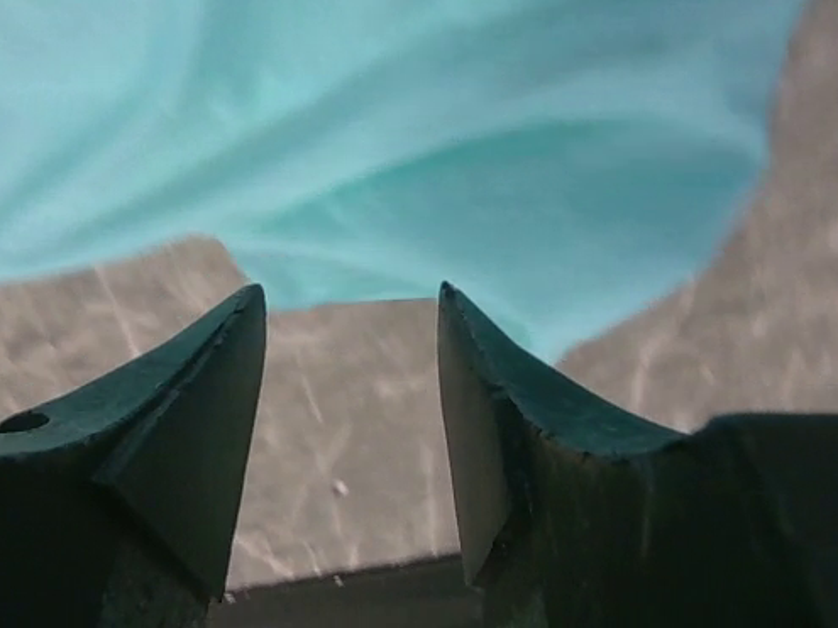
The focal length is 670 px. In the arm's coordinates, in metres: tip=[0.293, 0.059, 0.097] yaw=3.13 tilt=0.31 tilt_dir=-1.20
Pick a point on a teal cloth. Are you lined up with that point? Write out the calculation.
Teal cloth: at (395, 55)
Going straight down, the gripper lands at: (390, 129)
Offset right in the picture ~ 0.002 m
Offset up in the picture ~ 0.026 m
Picture right, in the arm's axes = (cos(yaw), sin(yaw)) = (cos(3.13), sin(3.13)) = (-1.000, 0.012)
Picture up, in the arm's axes = (-sin(yaw), cos(yaw)) = (-0.012, -1.000)
Move = offset right * picture right + offset up * picture up = 0.002 * (-1.000, 0.012) + 0.026 * (-0.012, -1.000) = (-0.002, -0.026) m
Goal = tip + move = (0.293, 0.059) + (-0.002, -0.026) = (0.291, 0.033) m
Length of the move = sqrt((-0.002)**2 + (-0.026)**2) = 0.026 m
Lined up (within 0.02 m)? 0.026 >= 0.02, so no
